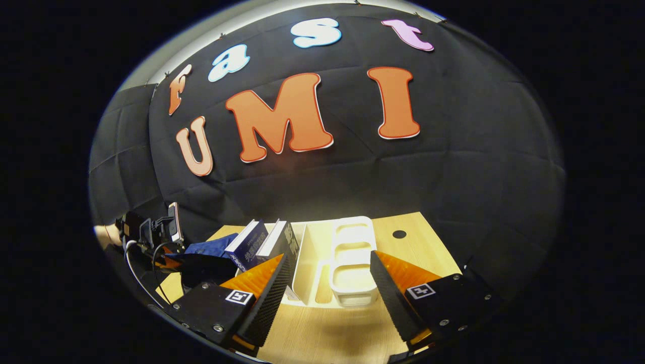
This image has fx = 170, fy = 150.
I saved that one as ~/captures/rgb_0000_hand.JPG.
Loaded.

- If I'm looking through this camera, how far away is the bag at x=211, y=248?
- approximately 48.7 centimetres
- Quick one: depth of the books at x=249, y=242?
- approximately 33.8 centimetres
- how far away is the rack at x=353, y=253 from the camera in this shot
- approximately 33.2 centimetres
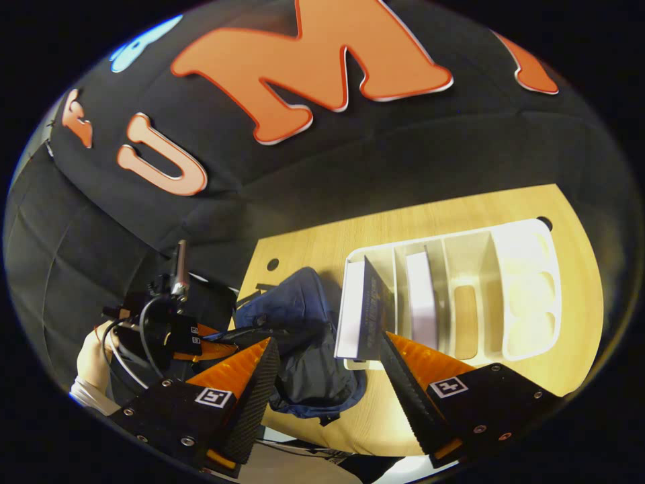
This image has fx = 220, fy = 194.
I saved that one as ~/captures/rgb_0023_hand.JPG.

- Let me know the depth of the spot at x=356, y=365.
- approximately 33.7 centimetres
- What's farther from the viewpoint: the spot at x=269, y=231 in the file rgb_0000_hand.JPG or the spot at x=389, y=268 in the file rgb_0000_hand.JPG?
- the spot at x=269, y=231 in the file rgb_0000_hand.JPG
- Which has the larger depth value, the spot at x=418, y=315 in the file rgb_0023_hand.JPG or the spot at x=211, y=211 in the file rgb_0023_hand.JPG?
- the spot at x=211, y=211 in the file rgb_0023_hand.JPG
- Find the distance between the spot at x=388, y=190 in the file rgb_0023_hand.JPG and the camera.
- approximately 48.6 centimetres
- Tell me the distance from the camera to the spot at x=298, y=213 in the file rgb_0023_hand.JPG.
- approximately 61.6 centimetres
